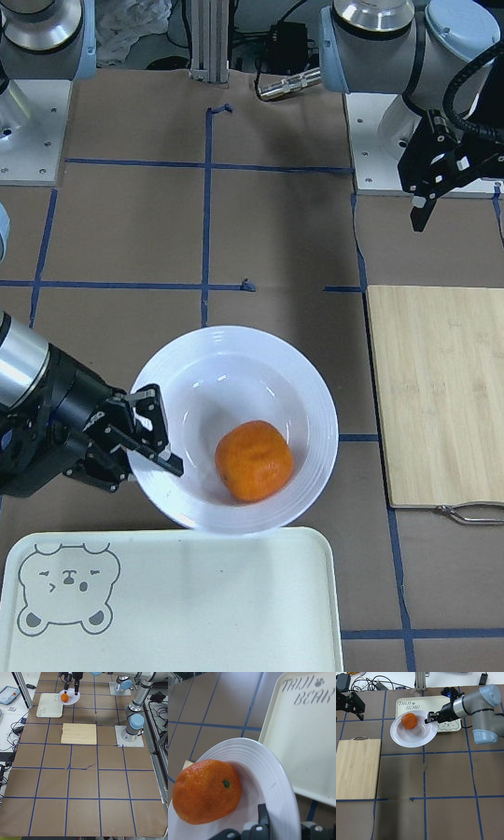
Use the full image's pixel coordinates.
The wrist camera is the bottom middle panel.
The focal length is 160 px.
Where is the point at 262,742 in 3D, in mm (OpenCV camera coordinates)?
(26, -32, 393)

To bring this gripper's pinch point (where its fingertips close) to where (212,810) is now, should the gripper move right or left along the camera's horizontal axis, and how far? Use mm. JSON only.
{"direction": "left", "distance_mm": 57}

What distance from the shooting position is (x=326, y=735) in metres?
0.294

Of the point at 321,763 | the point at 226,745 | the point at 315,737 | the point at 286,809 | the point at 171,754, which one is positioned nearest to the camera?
the point at 286,809

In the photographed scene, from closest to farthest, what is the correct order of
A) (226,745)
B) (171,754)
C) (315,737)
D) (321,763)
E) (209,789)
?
(209,789), (226,745), (321,763), (315,737), (171,754)

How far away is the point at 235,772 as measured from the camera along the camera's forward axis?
19.0 cm

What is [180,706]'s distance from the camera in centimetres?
83.6

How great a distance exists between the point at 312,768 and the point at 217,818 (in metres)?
0.195

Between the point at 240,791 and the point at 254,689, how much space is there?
37.0cm

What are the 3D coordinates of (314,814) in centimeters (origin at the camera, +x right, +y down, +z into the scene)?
(10.8, 10.1, 27.5)

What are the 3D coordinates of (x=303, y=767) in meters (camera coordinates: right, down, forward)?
(0.099, 0.021, 0.308)

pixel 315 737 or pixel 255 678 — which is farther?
pixel 255 678

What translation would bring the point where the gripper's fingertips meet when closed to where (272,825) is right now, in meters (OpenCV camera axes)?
(-0.002, -0.005, -0.033)

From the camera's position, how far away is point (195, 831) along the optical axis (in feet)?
0.757

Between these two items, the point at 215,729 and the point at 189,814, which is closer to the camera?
the point at 189,814

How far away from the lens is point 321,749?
11.52 inches

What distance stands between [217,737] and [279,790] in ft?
1.430

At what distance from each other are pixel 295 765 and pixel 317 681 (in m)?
0.183

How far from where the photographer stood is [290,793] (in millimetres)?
121

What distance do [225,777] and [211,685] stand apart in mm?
591

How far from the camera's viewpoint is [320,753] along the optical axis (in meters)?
0.292

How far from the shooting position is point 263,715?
421 millimetres

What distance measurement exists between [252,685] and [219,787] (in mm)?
398

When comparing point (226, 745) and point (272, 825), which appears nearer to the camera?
point (272, 825)

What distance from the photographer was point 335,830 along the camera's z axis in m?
0.102

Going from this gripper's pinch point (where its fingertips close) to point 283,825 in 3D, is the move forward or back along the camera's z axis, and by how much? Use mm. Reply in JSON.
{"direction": "back", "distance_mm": 42}

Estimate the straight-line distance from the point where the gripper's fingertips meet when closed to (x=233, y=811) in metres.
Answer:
0.052
